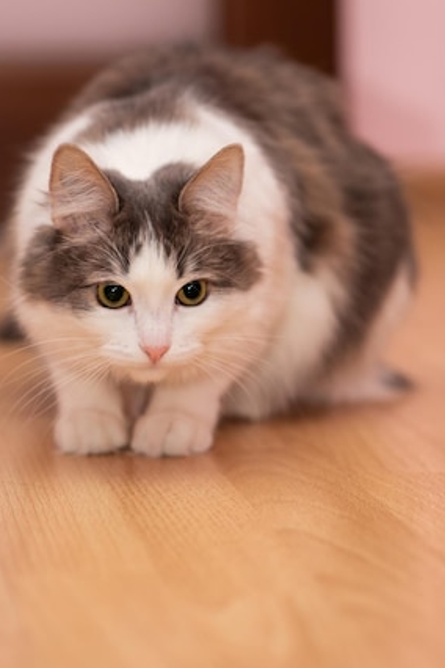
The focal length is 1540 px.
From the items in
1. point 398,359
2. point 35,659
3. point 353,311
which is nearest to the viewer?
point 35,659

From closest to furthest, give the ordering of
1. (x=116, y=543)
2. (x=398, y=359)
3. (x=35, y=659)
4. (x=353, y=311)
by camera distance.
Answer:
1. (x=35, y=659)
2. (x=116, y=543)
3. (x=353, y=311)
4. (x=398, y=359)

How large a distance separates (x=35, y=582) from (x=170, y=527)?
20 cm

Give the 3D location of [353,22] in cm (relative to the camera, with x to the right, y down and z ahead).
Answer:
(38, -89, 440)

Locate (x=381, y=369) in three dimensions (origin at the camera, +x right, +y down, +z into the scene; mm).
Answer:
(234, 52, 2272)

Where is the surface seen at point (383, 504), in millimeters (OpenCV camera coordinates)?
(170, 180, 1639)

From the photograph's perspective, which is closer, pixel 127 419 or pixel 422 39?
pixel 127 419

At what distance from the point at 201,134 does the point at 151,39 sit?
83.6 inches

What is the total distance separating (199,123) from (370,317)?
0.40 metres

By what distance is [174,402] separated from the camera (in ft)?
6.14

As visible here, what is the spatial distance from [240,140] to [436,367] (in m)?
0.64

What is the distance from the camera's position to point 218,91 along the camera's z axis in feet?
6.93

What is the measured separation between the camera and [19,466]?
1830 mm

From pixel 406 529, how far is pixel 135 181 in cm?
54

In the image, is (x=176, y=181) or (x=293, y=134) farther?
(x=293, y=134)

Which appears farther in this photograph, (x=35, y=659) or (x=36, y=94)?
(x=36, y=94)

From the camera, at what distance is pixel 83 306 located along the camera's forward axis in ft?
5.70

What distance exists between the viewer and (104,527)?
1.57m

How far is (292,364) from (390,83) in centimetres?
256

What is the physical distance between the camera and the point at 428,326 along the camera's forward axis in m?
2.77

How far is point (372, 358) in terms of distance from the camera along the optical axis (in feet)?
7.24

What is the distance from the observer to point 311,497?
5.48ft

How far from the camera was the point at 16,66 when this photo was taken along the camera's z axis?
12.6 ft
